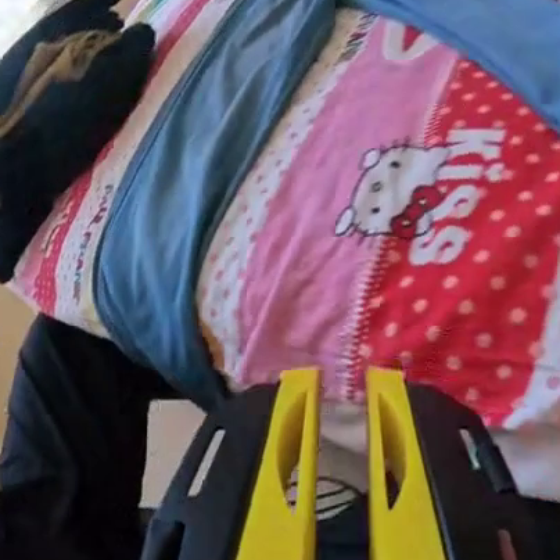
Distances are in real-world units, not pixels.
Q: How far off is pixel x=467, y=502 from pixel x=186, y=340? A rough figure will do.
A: 29cm.
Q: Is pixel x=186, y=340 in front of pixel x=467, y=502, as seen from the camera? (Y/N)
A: N.
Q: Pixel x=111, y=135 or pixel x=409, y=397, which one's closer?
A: Pixel x=409, y=397.
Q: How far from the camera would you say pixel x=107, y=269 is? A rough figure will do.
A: 42cm.
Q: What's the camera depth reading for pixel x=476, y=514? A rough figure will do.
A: 6cm.
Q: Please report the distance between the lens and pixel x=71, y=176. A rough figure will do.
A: 65cm.
